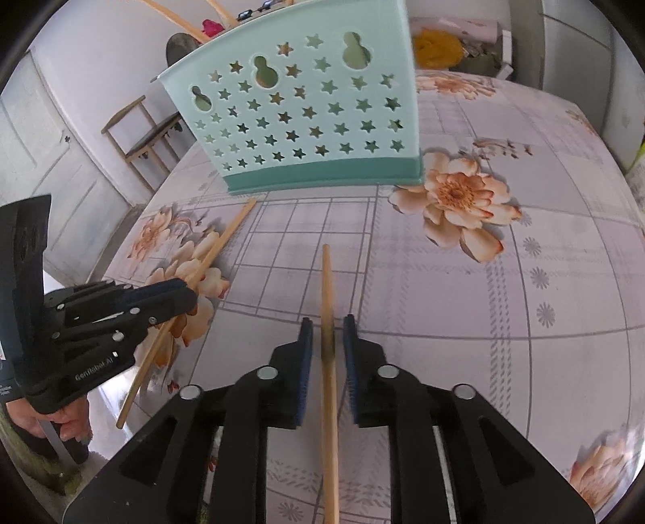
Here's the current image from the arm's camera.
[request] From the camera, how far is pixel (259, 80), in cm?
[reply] About 12.2 cm from the camera.
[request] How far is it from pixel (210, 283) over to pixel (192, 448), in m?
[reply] Around 0.143 m, point to point.
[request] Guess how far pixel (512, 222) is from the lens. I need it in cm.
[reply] Somewhere near 13.5 cm.
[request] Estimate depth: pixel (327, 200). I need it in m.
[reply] Roughly 0.186 m.
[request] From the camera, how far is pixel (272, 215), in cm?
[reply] I'd say 19.3 cm.
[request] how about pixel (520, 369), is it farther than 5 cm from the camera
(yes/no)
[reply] yes
